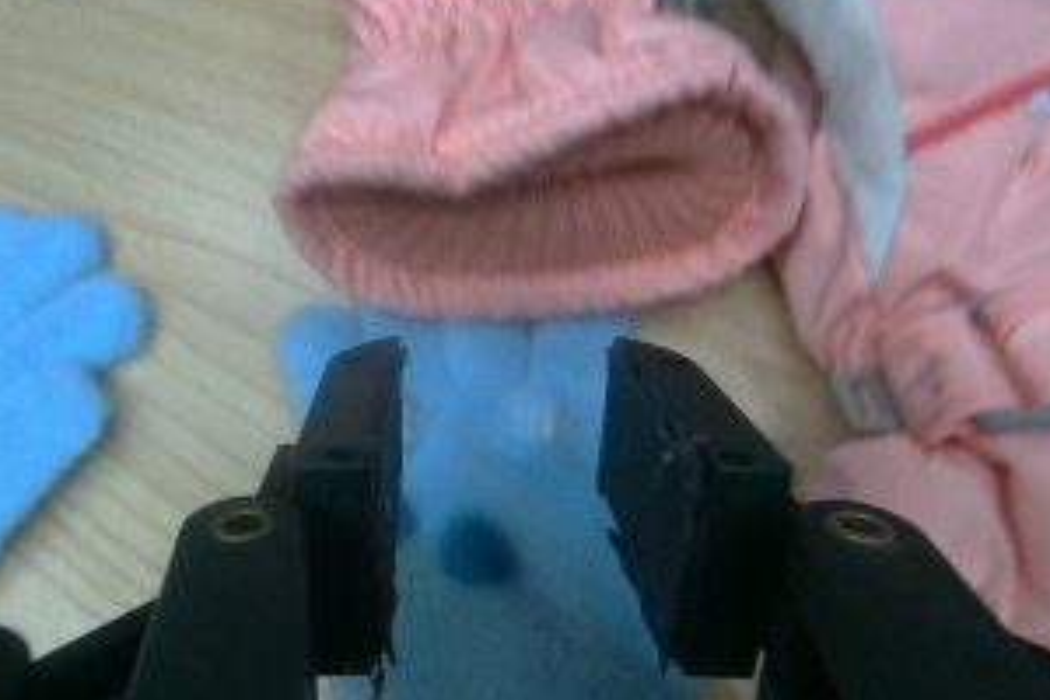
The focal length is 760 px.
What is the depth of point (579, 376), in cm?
15.2
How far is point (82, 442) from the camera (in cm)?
15.2
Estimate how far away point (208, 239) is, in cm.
18.1
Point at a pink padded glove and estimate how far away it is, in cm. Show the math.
Pixel: (547, 166)
Edges: (302, 133), (803, 133)
Size in pixels = 803 - 302 = 501 px
True size ≈ 8.9 cm
Depth = focal length × true size / size in pixels = 760 × 8.9 / 501 = 13.5 cm
